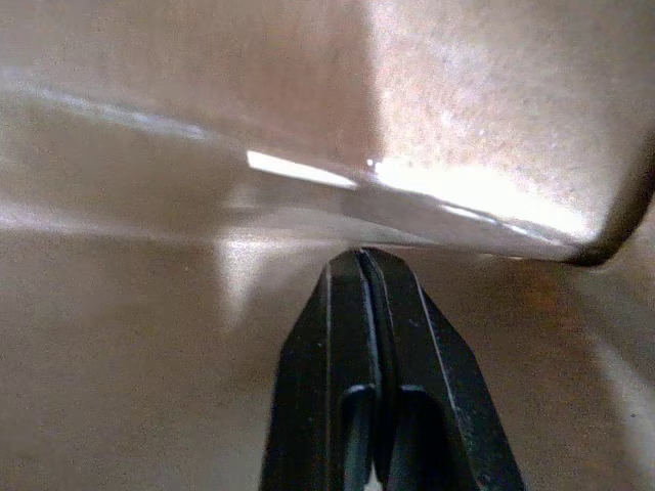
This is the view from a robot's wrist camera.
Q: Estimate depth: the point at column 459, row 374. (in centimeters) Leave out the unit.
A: 6.5
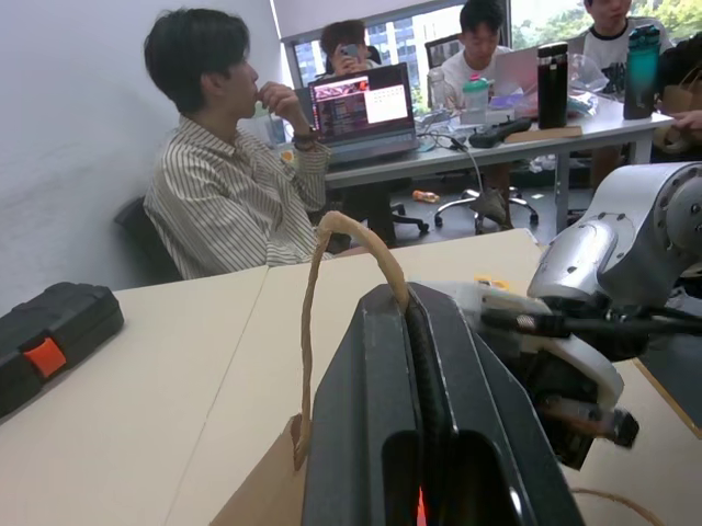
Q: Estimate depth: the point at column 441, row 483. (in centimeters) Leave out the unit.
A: 6.3
